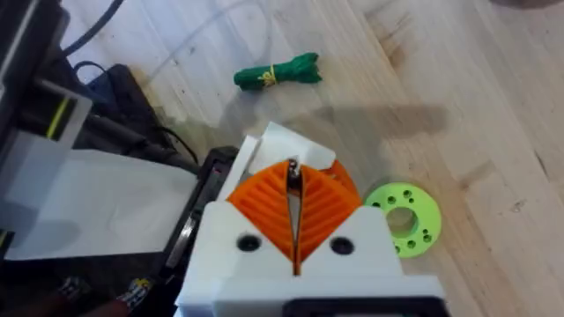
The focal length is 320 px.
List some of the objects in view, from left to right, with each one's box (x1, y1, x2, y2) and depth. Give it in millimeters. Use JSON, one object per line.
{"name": "white paper sheet", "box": [0, 151, 197, 260], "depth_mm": 167}
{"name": "green bundled cloth", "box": [234, 53, 322, 91], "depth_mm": 360}
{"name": "lime green ring", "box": [365, 182, 442, 258], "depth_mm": 373}

